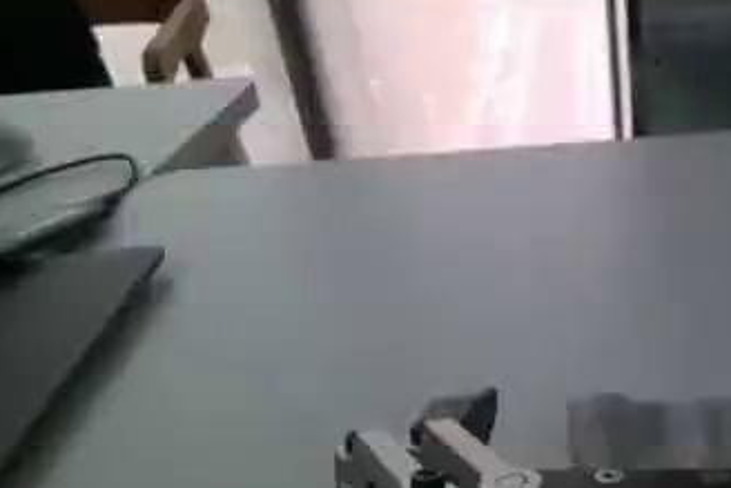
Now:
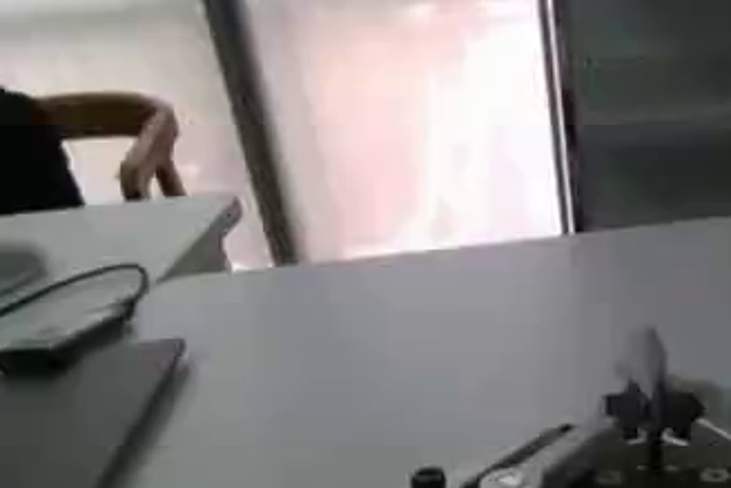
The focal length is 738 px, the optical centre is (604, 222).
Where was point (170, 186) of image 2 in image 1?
[200, 72]
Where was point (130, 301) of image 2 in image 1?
[112, 198]
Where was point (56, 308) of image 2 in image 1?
[26, 202]
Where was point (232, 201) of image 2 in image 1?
[247, 90]
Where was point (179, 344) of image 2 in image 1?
[157, 252]
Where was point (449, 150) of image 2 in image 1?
[496, 50]
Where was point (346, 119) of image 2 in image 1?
[388, 12]
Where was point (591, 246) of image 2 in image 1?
[666, 152]
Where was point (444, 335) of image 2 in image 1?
[481, 256]
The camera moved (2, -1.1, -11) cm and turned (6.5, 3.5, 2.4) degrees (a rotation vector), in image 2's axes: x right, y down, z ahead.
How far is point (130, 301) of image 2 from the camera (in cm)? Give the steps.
Same point in image 1: (112, 198)
Lens distortion: small
With the camera's turn undone = (112, 198) rotated by (-6.5, -3.5, -2.4) degrees = (43, 305)
Parallax in x = 43 - 130 = -87 px
Pixels from centre = 43 - 604 = -561 px
Depth = (focal length · move right - pixels from centre · move ahead) / parallax = (738 · 2 - (-561) · (-11)) / (-87) = (1476 - 6171) / (-87) = -4695 / (-87) = 54.0 cm
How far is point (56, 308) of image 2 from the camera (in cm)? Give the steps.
Same point in image 1: (26, 202)
Lens distortion: too large to triangulate
Estimated depth ≈ 55.1 cm
